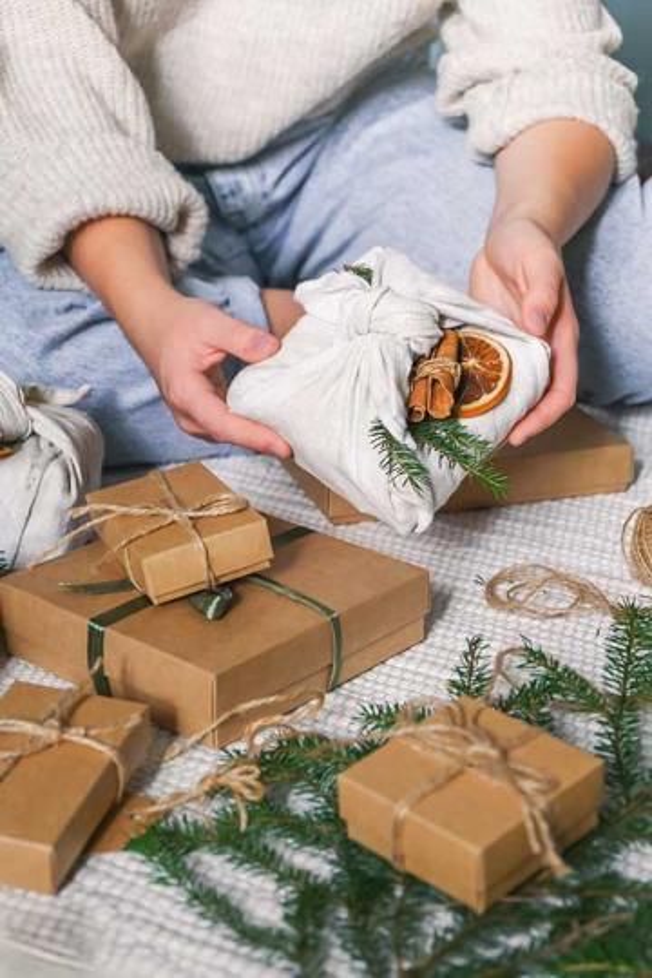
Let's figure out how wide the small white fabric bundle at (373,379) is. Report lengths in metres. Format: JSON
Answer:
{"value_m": 0.17}
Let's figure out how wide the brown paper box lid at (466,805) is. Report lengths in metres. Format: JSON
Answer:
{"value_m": 0.10}
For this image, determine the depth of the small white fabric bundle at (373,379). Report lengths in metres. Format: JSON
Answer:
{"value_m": 1.27}
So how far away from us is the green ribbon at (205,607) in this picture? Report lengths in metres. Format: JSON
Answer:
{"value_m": 1.23}
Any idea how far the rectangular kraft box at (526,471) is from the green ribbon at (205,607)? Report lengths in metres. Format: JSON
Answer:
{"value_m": 0.35}
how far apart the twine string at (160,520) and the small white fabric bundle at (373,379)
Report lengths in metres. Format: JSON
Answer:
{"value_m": 0.16}
